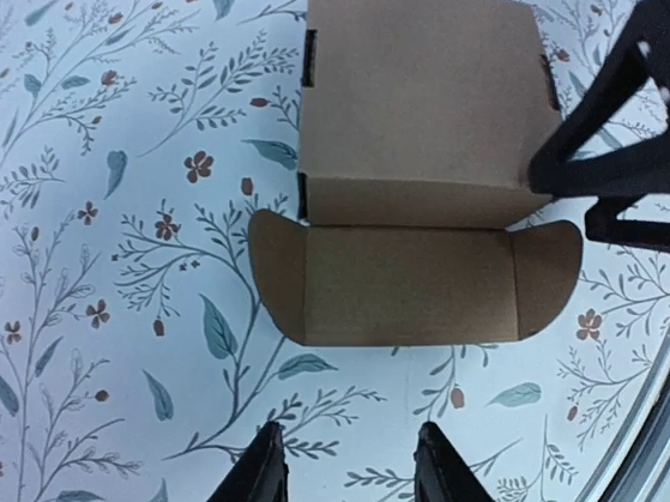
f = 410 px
Prompt: Can you tell how far pixel (397, 377) is from the camera (millimeters)? Reply in plain English.
Response: In this image, the depth of pixel (397, 377) is roughly 185 mm.

Prompt: Please verify whether the lens is less than 300 mm from pixel (459, 82). Reply YES or NO.
Response: YES

Prompt: From where the camera is, is pixel (86, 405) the more distant one compared to pixel (586, 64)? Reply YES or NO.
Response: NO

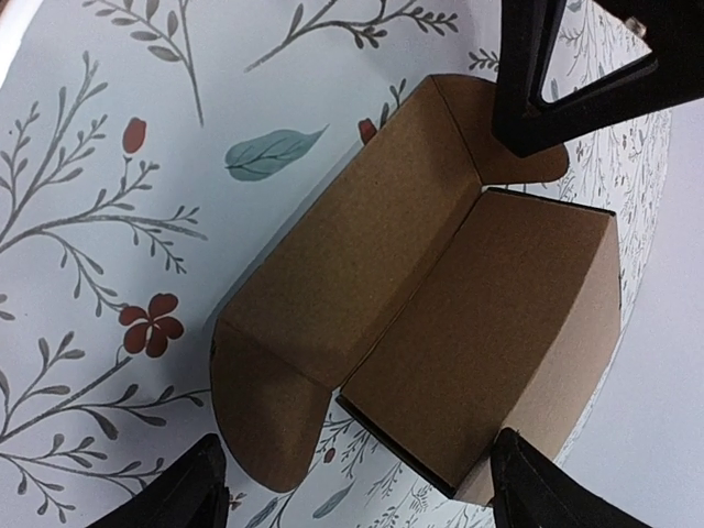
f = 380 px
Prompt: Can you tell how far pixel (392, 175) is from the camera (millimeters)? Reply in plain English.
Response: In this image, the depth of pixel (392, 175) is roughly 120 mm.

Prompt: Please verify whether the lens is less than 50 mm from pixel (167, 392). Reply YES or NO.
Response: NO

Prompt: From where the camera is, is pixel (273, 404) the more distant one compared to pixel (219, 46)? Reply YES or NO.
Response: YES

